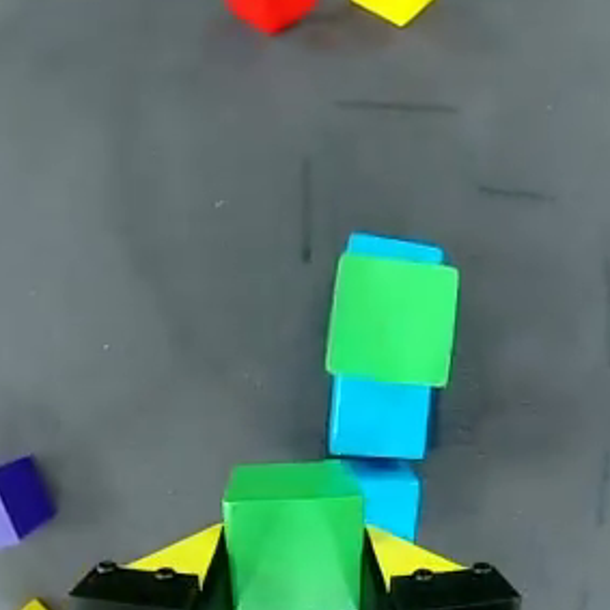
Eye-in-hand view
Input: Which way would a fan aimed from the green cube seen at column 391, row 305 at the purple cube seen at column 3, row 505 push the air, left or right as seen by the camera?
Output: left
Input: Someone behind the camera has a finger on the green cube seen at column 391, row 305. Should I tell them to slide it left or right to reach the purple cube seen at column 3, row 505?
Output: left
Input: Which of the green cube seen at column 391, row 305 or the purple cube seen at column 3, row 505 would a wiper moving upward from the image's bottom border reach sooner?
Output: the purple cube
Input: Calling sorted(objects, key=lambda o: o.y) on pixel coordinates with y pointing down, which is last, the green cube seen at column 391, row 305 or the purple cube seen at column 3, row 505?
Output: the purple cube
